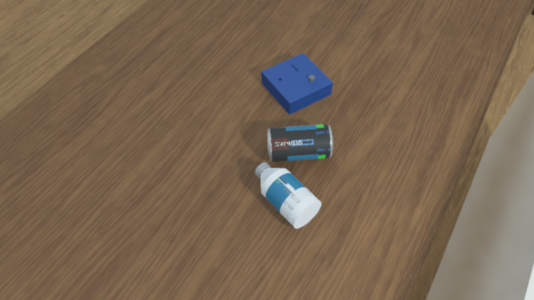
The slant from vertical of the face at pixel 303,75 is 90°.
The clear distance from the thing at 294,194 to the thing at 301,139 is 1.5 centimetres.
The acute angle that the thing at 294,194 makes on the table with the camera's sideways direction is 51°.
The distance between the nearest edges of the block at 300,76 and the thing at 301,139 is 7.1 centimetres.
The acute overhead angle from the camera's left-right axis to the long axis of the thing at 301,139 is 4°.
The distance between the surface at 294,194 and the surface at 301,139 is 12.2 centimetres.
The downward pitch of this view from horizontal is 52°.
